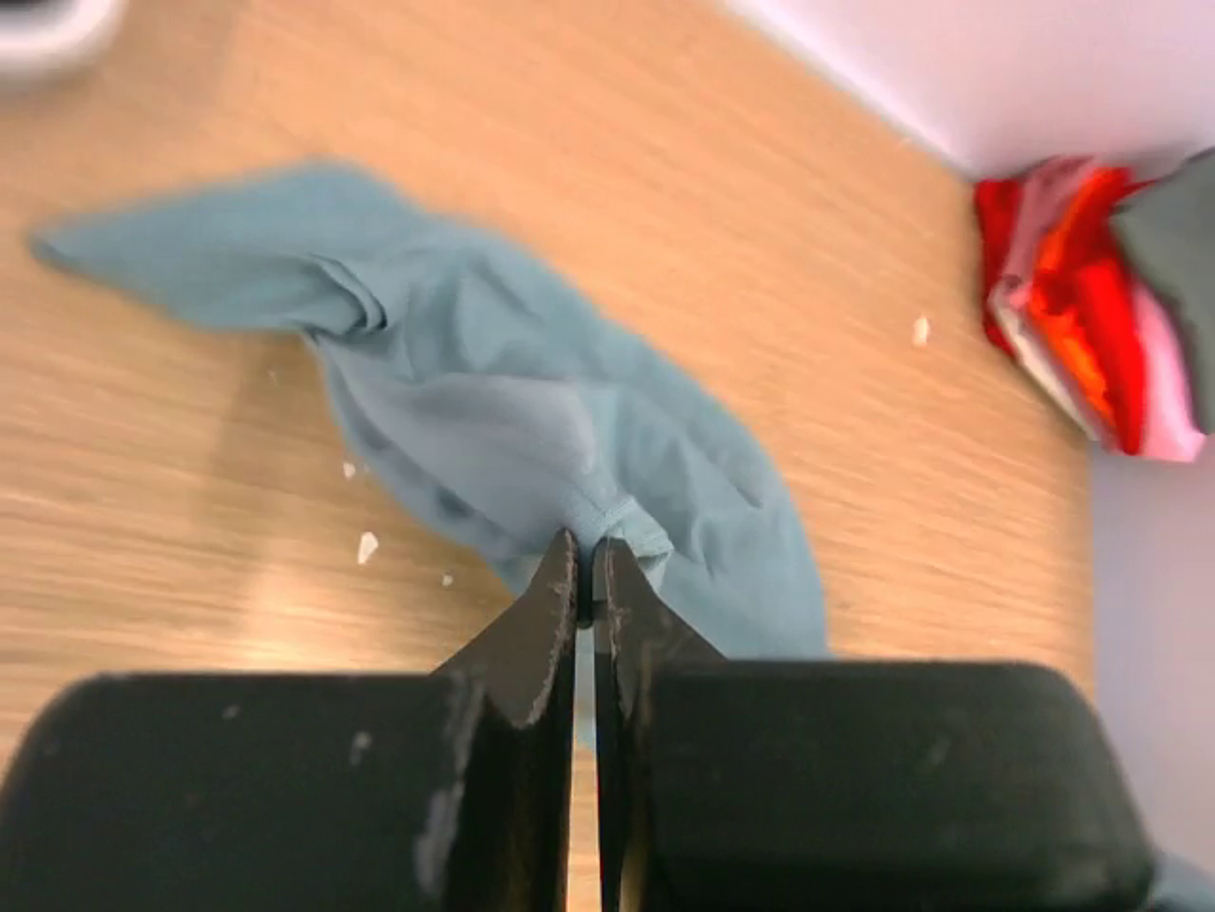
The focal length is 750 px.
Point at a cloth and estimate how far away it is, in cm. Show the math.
Pixel: (638, 460)
Opposite edges: (194, 192), (825, 635)
Span in the image = √((825 − 194)² + (635 − 192)²) = 771 px
Physical span ≈ 44.0 cm
Distance = focal length × physical span / span in the image = 750 × 44.0 / 771 = 42.8 cm
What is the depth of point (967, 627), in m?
0.652
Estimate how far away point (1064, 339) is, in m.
0.685
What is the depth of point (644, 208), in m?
0.519
